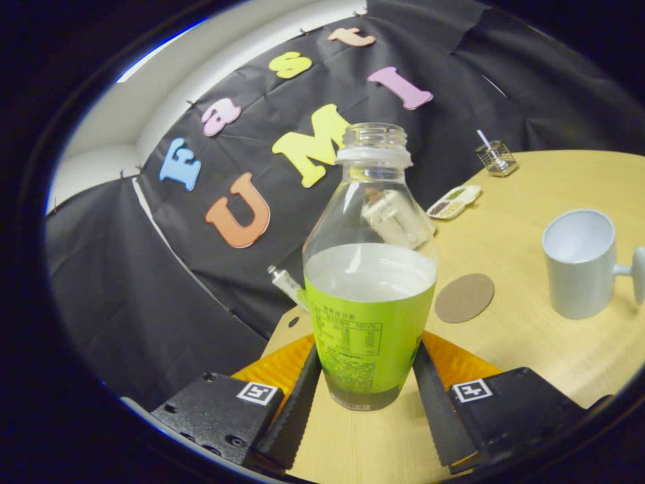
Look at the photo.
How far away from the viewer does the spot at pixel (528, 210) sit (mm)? 255
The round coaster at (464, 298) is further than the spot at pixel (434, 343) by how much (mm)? 136
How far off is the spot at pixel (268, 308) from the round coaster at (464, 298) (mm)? 816
